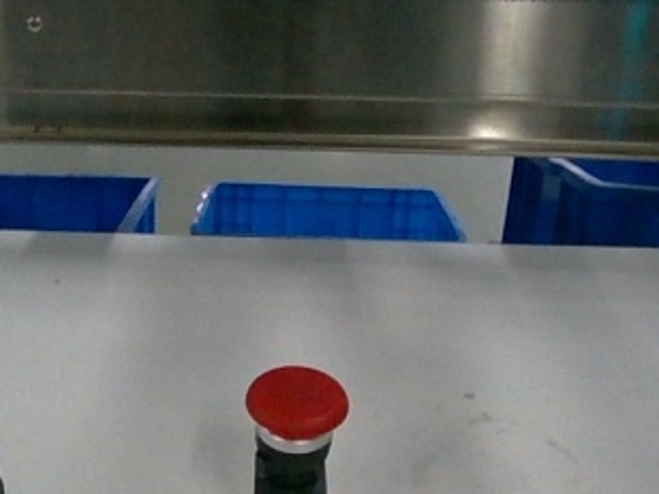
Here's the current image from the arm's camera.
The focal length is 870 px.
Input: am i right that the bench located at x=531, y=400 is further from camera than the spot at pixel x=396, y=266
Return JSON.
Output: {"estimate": false}
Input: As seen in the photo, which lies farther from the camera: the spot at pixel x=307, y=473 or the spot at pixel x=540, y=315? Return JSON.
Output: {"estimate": "spot at pixel x=540, y=315"}
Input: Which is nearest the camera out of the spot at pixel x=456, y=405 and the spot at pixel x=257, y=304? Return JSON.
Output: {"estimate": "spot at pixel x=456, y=405"}
